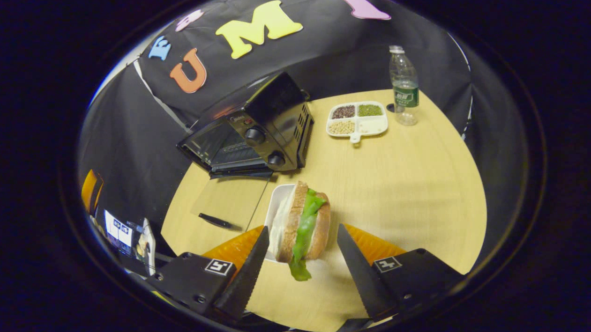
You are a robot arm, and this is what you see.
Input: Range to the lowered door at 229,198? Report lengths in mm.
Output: 406 millimeters
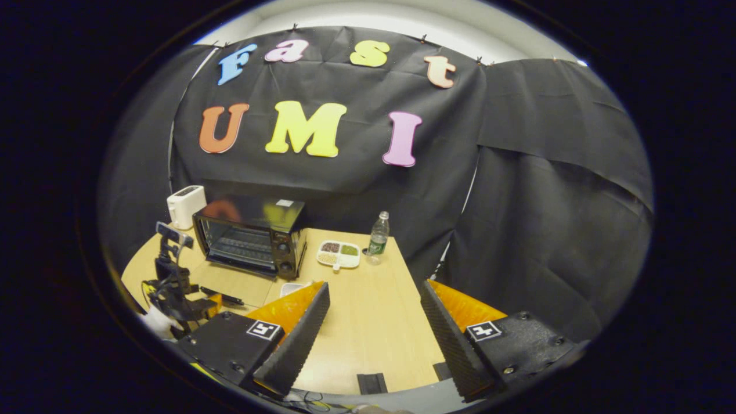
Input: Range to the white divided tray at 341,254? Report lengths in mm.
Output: 671 millimeters
